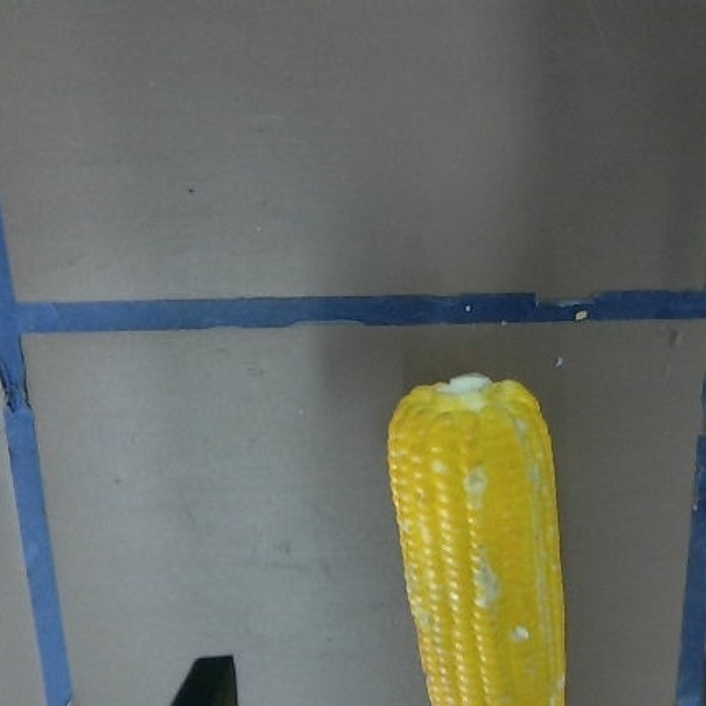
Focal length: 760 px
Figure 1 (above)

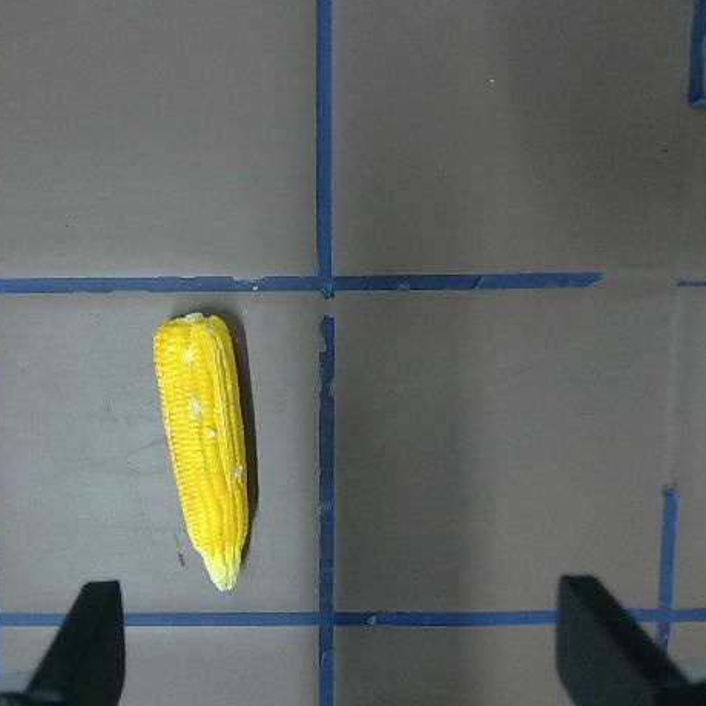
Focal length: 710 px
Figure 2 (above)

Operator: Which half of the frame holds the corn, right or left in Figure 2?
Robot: left
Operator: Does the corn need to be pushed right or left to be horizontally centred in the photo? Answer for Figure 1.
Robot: left
